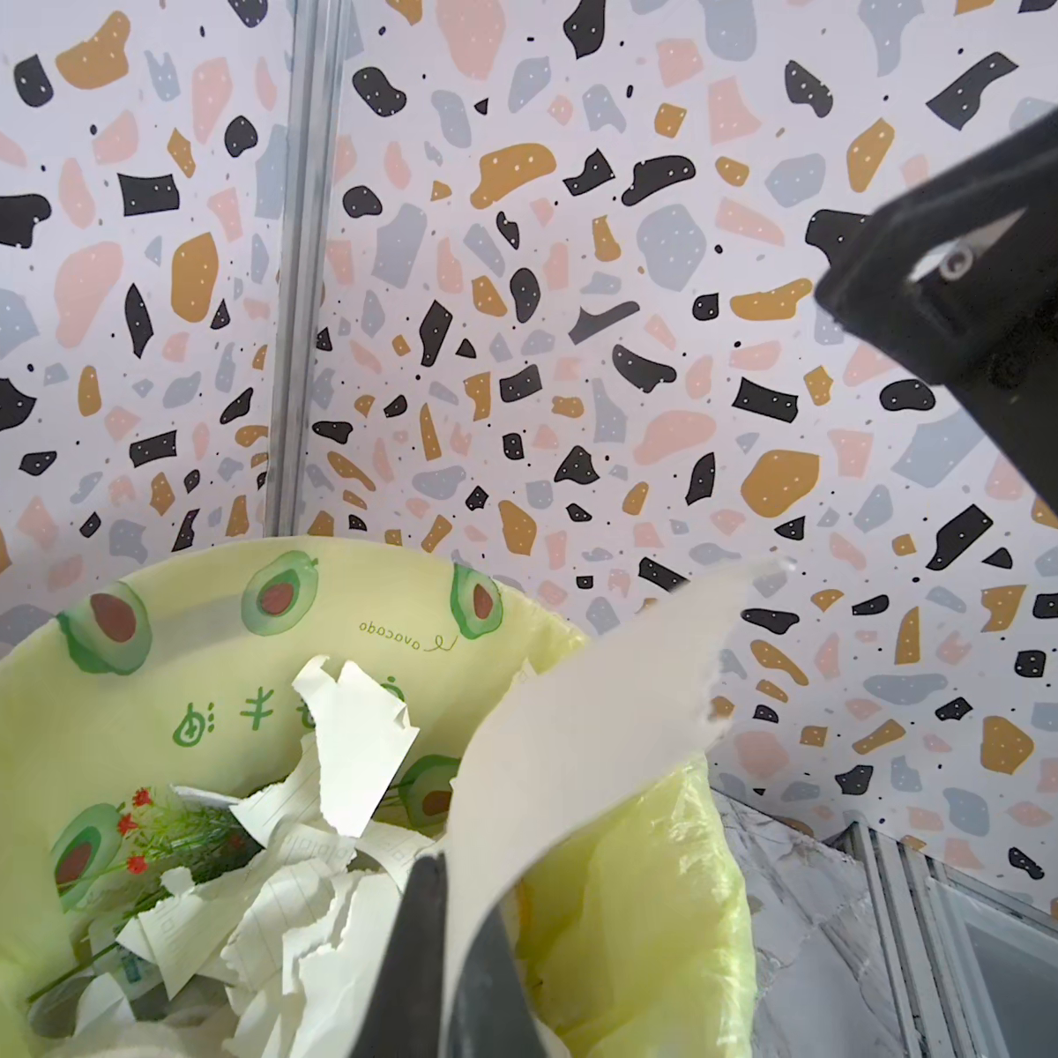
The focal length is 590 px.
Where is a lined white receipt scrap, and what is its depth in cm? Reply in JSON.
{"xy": [368, 733], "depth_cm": 30.5}
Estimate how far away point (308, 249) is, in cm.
55.9
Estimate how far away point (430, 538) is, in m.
0.670
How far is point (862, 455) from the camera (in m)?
0.493
